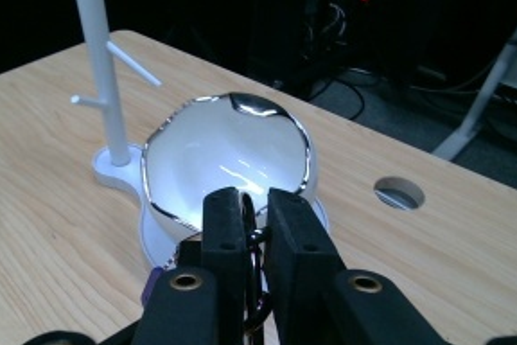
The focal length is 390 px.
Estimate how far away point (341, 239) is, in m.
0.353
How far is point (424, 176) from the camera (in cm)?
41.3
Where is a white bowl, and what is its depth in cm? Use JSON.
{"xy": [230, 141], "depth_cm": 35.9}
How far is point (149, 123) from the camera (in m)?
0.487
